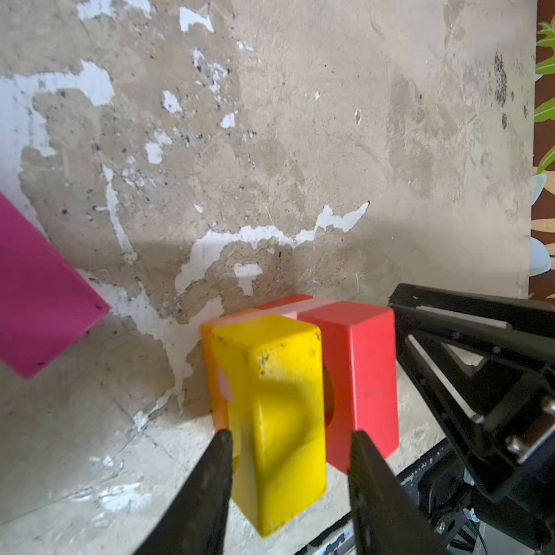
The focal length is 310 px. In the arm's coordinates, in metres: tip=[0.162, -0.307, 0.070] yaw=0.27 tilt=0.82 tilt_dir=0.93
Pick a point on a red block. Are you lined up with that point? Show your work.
Red block: at (358, 374)
Where the gripper would land, going straight down: (275, 445)
Gap right in the image ≈ 0.037 m
Gap up in the image ≈ 0.015 m
Image right, in the arm's axes = (cos(yaw), sin(yaw)) = (cos(0.27), sin(0.27)) = (0.964, 0.267)
Image up, in the arm's axes = (-sin(yaw), cos(yaw)) = (-0.267, 0.964)
Move = gap right * image right + gap up * image up = 0.037 * (0.964, 0.267) + 0.015 * (-0.267, 0.964) = (0.032, 0.024) m
New position = tip + move = (0.162, -0.307) + (0.032, 0.024) = (0.194, -0.283) m
Distance to move = sqrt(0.032^2 + 0.024^2) = 0.040 m
Lined up (within 0.02 m)? 0.040 >= 0.02, so no
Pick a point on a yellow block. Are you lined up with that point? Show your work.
Yellow block: at (271, 408)
Where the gripper would land, going straight down: (275, 445)
Gap right in the image ≈ -0.002 m
Gap up in the image ≈ 0.012 m
Image right, in the arm's axes = (cos(yaw), sin(yaw)) = (cos(0.27), sin(0.27)) = (0.964, 0.267)
Image up, in the arm's axes = (-sin(yaw), cos(yaw)) = (-0.267, 0.964)
Move = gap right * image right + gap up * image up = -0.002 * (0.964, 0.267) + 0.012 * (-0.267, 0.964) = (-0.005, 0.011) m
New position = tip + move = (0.162, -0.307) + (-0.005, 0.011) = (0.157, -0.296) m
Distance to move = sqrt((-0.005)^2 + 0.011^2) = 0.012 m
Lined up (within 0.02 m)? 0.012 < 0.02, so yes
